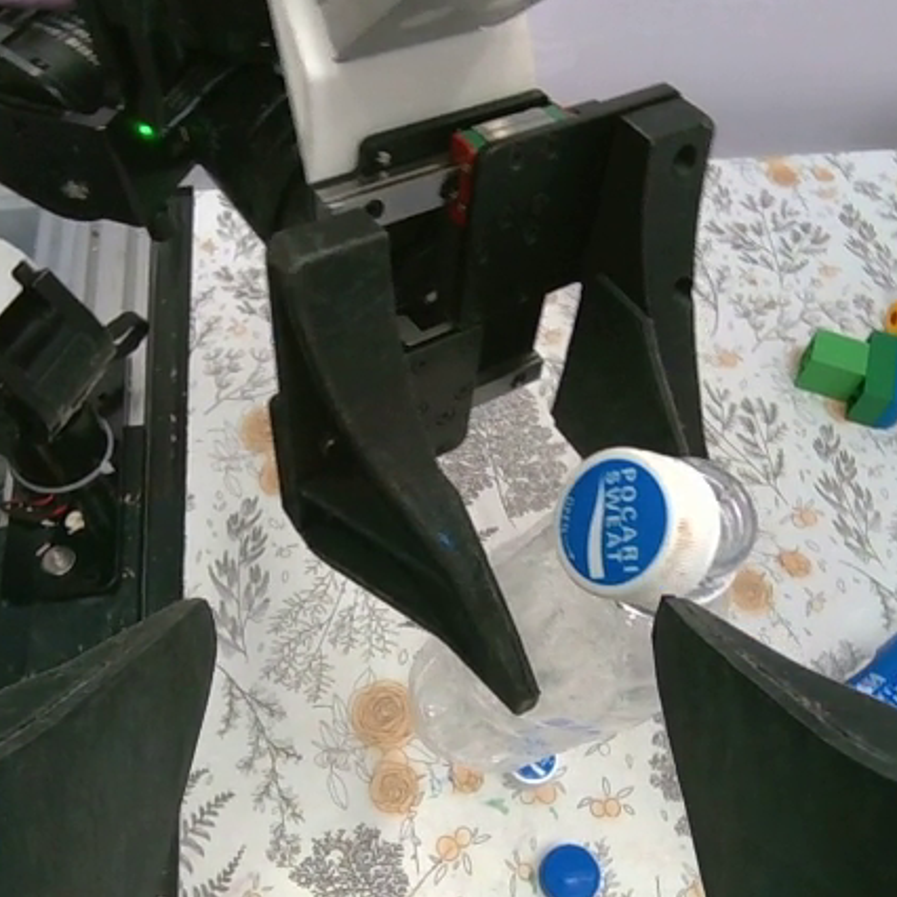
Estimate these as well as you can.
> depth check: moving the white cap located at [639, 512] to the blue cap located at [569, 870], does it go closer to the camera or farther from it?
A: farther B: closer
A
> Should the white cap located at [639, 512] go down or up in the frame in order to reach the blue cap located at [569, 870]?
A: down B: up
A
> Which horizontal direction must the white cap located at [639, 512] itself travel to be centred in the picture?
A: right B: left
B
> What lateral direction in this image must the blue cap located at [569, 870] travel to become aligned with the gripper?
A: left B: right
A
